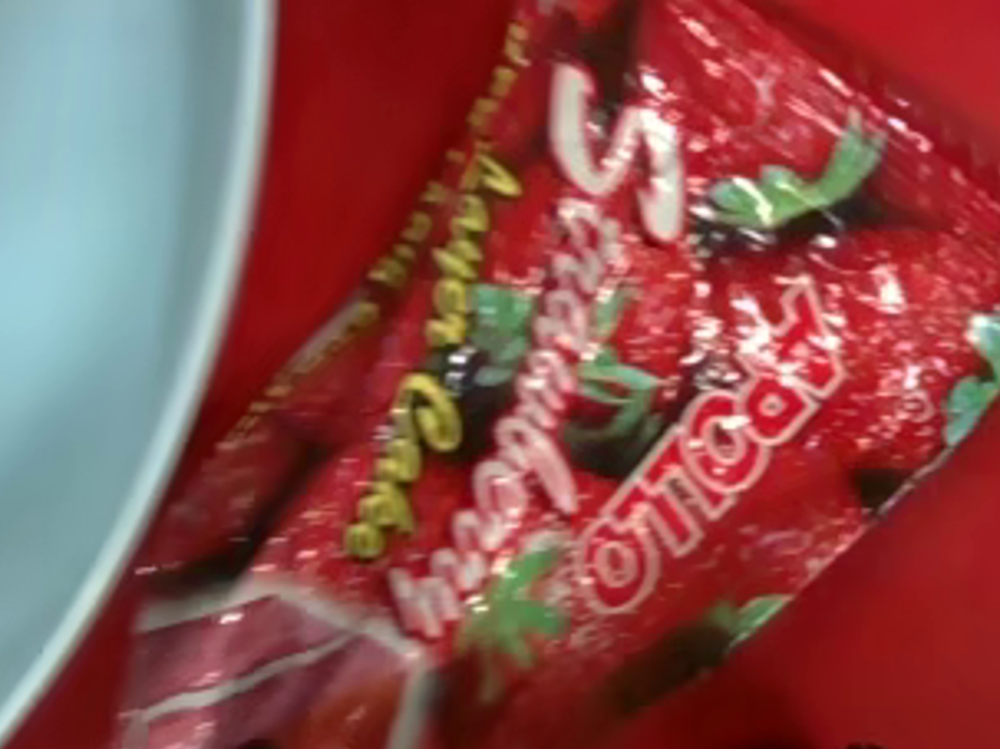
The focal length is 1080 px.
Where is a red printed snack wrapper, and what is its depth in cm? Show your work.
Position in the image: (691, 321)
Opposite edges: (312, 344), (748, 636)
Size in the image = sqrt((748 - 312)^2 + (636 - 344)^2) = 525 px
Actual size: about 4.8 cm
Distance from the camera = focal length * actual size / size in the image = 1080 * 4.8 / 525 = 9.9 cm
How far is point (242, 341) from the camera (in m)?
0.106
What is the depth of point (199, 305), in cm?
8.5
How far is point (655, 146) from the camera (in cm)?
9.3
